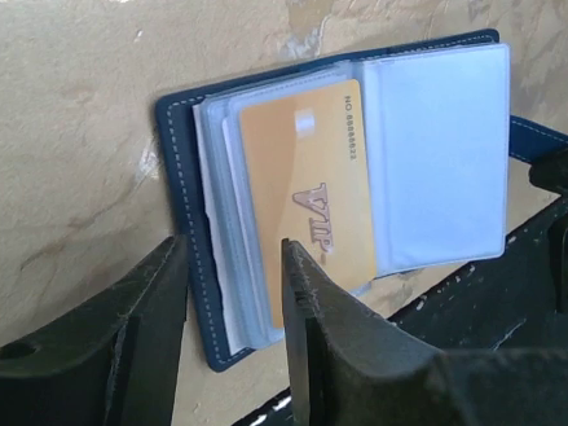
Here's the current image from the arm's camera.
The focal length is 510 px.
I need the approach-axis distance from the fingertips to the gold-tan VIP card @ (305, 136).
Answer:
2 inches
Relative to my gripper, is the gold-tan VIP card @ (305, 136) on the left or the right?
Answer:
right
